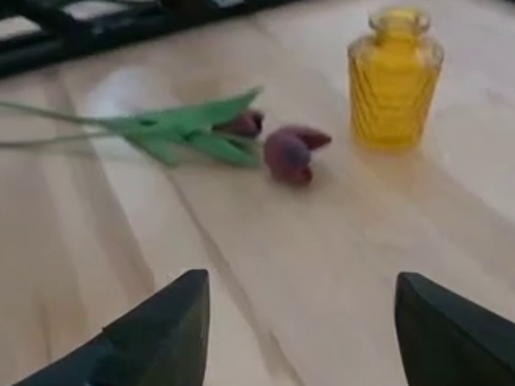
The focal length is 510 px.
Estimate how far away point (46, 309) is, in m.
0.32
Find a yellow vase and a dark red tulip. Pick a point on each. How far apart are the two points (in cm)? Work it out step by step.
Yellow vase: at (397, 57), depth ≈ 37.8 cm
Dark red tulip: at (295, 141), depth ≈ 38.4 cm
Difference in the image plane ≈ 9.8 cm
Depth difference = 38.4 − 37.8 = 0.6 cm
Total distance = √(difference in the image plane² + depth difference²) = √(9.8² + 0.6²) = 9.8 cm
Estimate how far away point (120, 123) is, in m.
0.47
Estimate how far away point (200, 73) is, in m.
0.55
